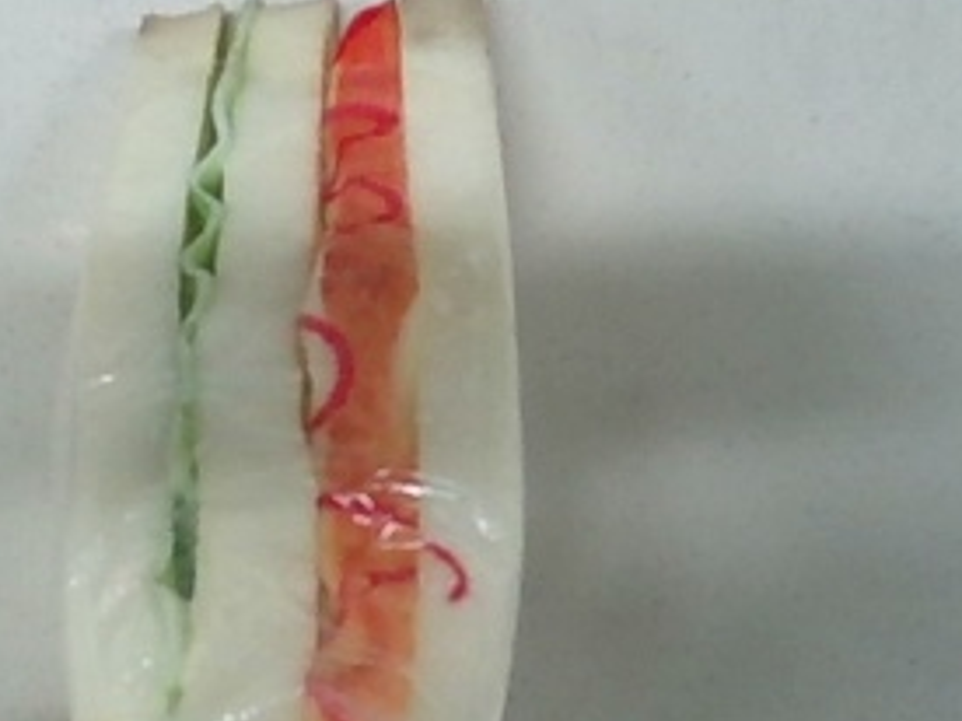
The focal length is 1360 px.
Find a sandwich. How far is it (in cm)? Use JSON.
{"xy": [281, 526], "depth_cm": 13.4}
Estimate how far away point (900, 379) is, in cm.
20.6
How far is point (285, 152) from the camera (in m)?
0.159
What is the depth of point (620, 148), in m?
0.197
